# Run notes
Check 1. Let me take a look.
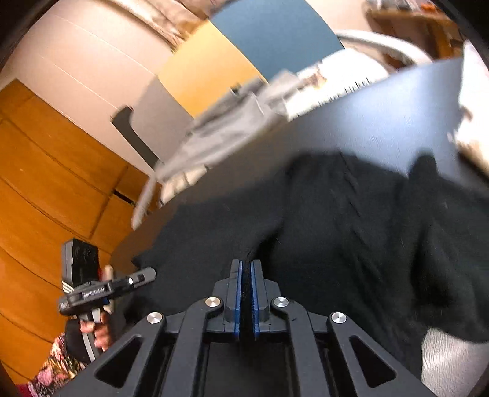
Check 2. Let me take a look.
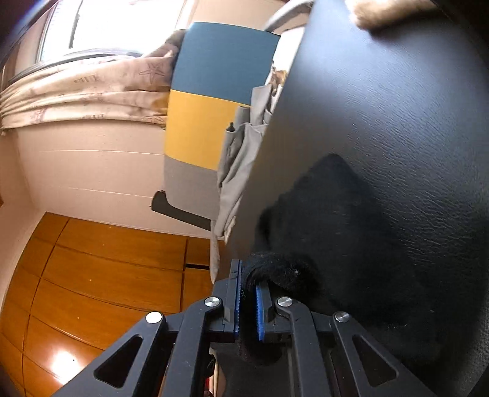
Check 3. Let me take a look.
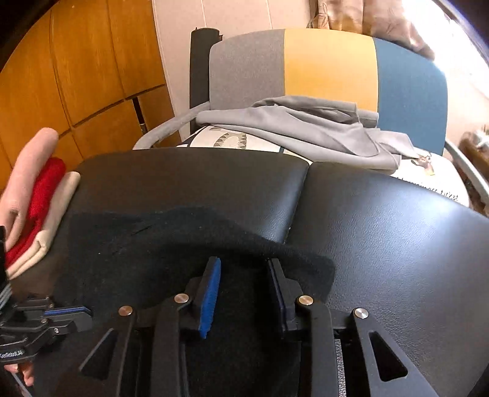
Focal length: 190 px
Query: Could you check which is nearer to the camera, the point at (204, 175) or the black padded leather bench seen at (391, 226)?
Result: the black padded leather bench seen at (391, 226)
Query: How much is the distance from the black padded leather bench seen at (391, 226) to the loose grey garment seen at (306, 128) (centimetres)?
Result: 42.8 centimeters
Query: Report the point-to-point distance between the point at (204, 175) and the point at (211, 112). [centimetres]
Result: 54.6 centimeters
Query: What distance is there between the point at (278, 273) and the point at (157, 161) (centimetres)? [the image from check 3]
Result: 33.8 centimeters
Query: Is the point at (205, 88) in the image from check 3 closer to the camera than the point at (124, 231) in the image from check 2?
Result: yep
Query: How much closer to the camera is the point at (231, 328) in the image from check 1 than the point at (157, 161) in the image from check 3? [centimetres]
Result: 27.0 centimeters
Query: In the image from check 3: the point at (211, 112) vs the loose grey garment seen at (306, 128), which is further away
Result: the point at (211, 112)
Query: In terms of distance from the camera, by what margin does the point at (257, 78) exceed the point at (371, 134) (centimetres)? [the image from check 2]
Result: 54.0 centimeters
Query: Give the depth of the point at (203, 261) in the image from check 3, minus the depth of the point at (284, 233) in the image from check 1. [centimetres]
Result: -4.9 centimeters
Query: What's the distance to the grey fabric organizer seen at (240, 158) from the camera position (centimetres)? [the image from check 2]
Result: 75.6 centimeters
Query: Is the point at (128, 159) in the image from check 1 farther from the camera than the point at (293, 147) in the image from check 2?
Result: yep
